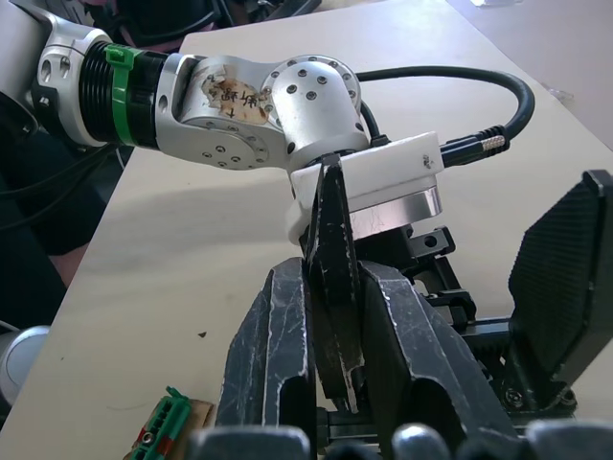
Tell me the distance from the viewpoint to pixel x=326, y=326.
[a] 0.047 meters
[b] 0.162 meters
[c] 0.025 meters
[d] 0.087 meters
d
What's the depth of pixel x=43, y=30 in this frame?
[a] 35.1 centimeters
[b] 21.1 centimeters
b
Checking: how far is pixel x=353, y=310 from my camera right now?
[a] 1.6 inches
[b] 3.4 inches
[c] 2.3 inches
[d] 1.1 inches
b
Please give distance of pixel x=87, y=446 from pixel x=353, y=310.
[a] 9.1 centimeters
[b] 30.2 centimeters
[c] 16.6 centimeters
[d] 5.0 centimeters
c
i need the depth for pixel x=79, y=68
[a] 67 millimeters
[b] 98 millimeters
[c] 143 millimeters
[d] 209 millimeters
d
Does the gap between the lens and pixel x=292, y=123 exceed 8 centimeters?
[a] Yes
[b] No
a
